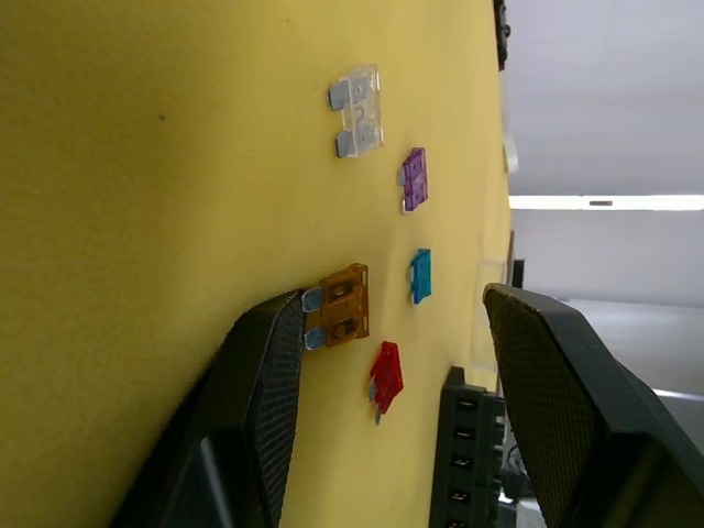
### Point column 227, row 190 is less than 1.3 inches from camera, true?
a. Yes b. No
b. No

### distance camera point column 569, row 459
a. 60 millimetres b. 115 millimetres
a. 60 millimetres

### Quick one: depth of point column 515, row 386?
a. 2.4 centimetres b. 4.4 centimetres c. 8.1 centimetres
c. 8.1 centimetres

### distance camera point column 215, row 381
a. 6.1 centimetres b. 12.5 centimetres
a. 6.1 centimetres

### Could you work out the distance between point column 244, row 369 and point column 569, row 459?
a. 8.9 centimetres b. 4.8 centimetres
b. 4.8 centimetres

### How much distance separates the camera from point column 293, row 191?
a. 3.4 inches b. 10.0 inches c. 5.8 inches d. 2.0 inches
a. 3.4 inches

